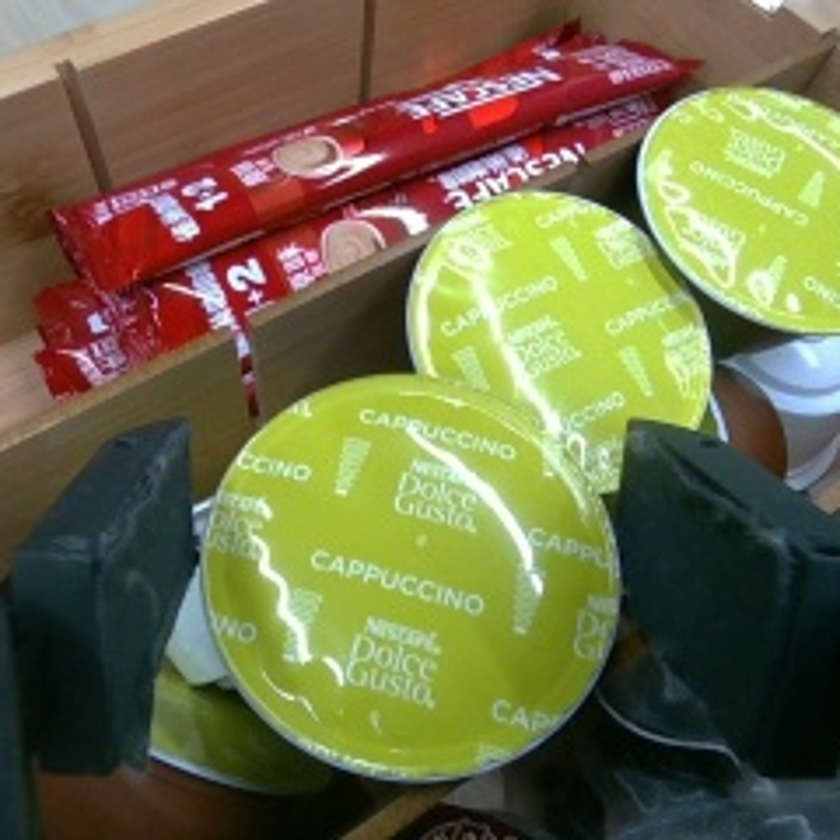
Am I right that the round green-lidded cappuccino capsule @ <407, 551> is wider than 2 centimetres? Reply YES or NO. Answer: YES
